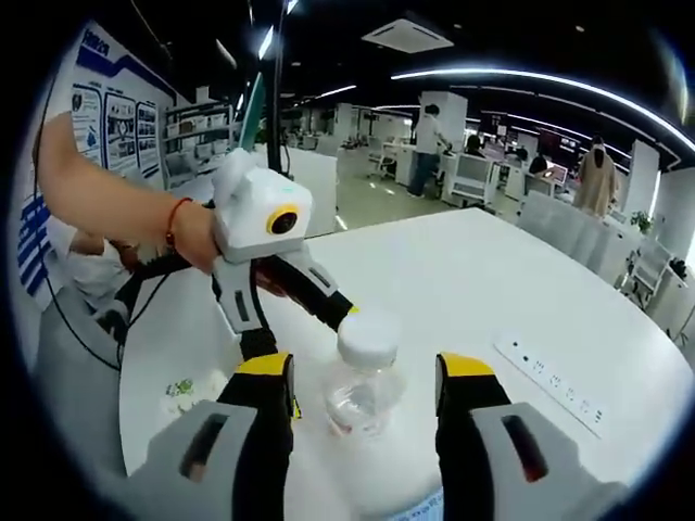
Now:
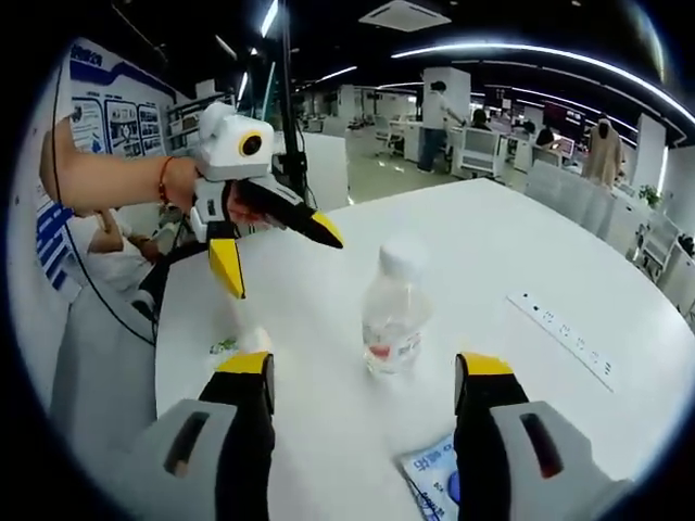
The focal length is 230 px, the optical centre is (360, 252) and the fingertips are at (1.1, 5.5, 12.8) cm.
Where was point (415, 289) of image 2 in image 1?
[385, 374]
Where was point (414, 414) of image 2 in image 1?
[384, 478]
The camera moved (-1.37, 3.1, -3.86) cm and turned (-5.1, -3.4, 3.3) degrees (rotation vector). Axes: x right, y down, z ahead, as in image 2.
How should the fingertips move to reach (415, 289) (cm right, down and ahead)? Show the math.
Same point in image 1: (385, 374)
Lens distortion: too large to triangulate
Depth by eye ≈ 15.9 cm
Right of the camera = (x - centre x) × depth / focal length = (415 - 360) × 15.9 / 230 = 3.8 cm
Down from the camera = (y - centre y) × depth / focal length = (289 - 252) × 15.9 / 230 = 2.6 cm
Offset = (right, down, depth) - fingertips = (3.8, 2.6, 15.9) - (1.1, 5.5, 12.8) = (2.7, -2.9, 3.1) cm
Between the fingers? no
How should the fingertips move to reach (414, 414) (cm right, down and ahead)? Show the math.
Same point in image 1: (384, 478)
Lens distortion: too large to triangulate
Depth by eye ≈ 19.9 cm
Right of the camera ≈ 5.9 cm
Down from the camera ≈ 17.5 cm
Offset = (right, down, depth) - fingertips = (5.9, 17.5, 19.9) - (1.1, 5.5, 12.8) = (4.8, 12.0, 7.1) cm
Between the fingers? no
